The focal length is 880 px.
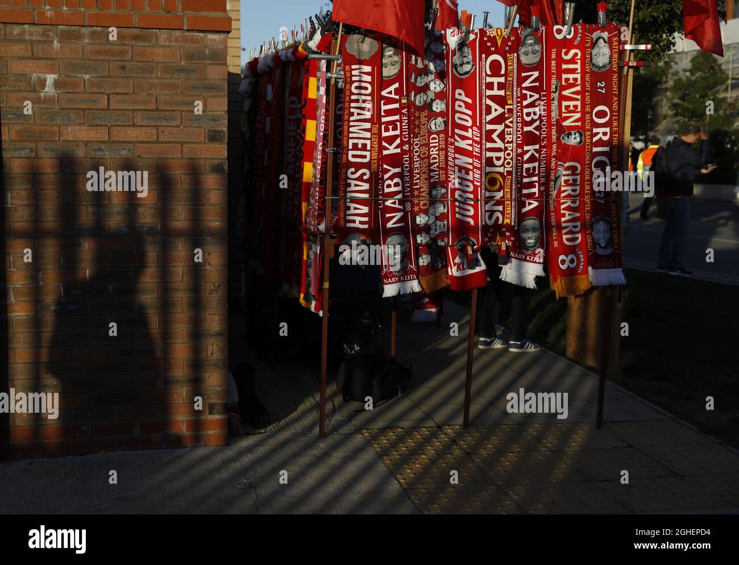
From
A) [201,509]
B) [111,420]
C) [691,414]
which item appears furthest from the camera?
[691,414]

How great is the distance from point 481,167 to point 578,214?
2.69ft

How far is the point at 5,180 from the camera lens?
5.71 m

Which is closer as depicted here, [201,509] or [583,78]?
[201,509]

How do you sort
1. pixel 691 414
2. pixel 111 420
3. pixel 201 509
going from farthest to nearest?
pixel 691 414, pixel 111 420, pixel 201 509

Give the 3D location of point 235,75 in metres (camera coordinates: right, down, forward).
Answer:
(-1.73, -2.68, 11.45)

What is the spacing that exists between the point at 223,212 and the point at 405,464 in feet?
6.93

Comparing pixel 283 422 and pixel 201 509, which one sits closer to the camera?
pixel 201 509

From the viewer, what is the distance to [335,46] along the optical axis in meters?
6.15

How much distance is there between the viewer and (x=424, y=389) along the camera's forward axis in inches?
315

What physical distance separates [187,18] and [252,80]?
3.94m

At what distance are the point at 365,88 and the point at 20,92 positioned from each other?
7.56 ft

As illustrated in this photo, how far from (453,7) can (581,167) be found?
5.01 ft

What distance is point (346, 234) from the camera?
6.41 m

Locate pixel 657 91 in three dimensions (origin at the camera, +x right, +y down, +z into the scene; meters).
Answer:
(11.75, -7.81, 36.06)

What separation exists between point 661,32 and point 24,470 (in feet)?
51.4

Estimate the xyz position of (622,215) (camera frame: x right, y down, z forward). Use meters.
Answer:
(1.92, -0.51, 6.70)

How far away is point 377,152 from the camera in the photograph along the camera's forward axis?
6.38 metres

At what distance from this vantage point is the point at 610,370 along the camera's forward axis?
26.9ft

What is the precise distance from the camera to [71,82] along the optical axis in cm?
574

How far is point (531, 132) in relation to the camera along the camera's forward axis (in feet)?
21.5

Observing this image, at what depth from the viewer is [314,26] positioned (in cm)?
712
